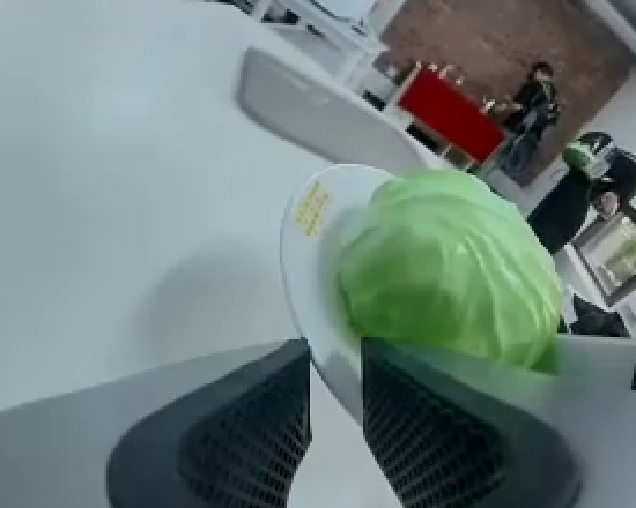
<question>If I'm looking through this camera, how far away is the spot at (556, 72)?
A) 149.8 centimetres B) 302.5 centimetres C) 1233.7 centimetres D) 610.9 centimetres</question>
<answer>B) 302.5 centimetres</answer>
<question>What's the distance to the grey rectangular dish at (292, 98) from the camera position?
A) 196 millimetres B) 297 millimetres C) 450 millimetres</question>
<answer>C) 450 millimetres</answer>
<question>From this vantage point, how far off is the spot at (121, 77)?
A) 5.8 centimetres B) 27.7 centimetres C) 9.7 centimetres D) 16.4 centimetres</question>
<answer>B) 27.7 centimetres</answer>
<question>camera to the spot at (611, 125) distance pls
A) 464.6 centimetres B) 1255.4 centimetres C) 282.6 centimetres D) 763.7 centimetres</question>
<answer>C) 282.6 centimetres</answer>
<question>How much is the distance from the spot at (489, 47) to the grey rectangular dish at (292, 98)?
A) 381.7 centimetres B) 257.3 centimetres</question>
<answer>A) 381.7 centimetres</answer>
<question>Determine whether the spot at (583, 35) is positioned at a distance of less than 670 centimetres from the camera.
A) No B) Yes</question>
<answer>B) Yes</answer>
